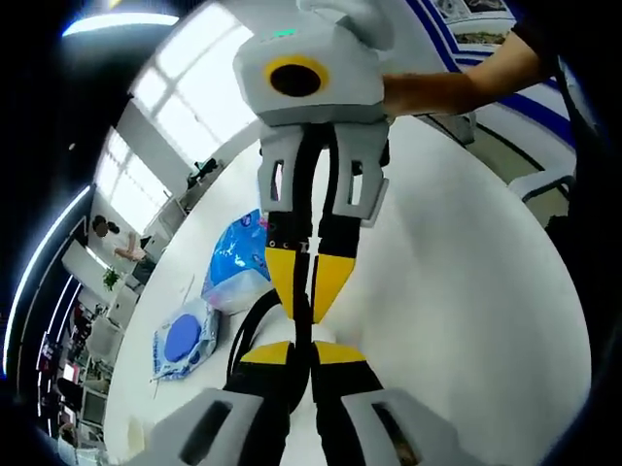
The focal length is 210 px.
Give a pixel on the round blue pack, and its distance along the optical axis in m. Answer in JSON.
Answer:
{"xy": [186, 341], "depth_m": 0.256}

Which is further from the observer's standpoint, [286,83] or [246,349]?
[246,349]

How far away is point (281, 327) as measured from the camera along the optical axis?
206 mm

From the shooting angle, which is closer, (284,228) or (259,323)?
(284,228)

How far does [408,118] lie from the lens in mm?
364

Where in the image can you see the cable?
(243, 330)

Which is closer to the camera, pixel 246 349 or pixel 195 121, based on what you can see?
pixel 246 349

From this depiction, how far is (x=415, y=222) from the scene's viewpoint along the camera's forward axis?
0.639 ft

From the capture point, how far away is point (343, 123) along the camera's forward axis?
0.362ft

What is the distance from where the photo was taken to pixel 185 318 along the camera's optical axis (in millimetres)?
290

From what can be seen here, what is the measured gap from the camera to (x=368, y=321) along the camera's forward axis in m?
0.159

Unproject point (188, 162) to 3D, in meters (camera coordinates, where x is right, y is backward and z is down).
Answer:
(-1.711, -2.397, -1.195)

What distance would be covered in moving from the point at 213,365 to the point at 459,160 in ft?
1.416

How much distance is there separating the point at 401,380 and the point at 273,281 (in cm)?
11.8

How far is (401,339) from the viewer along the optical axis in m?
0.134

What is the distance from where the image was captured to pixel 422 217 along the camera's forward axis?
0.193 metres

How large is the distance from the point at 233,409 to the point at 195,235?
2.350 feet

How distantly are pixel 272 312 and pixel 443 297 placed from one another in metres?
0.179

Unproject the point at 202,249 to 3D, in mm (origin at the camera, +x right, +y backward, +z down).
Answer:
(-285, -506, 10)

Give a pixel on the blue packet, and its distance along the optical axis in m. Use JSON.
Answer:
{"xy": [236, 260], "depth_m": 0.224}
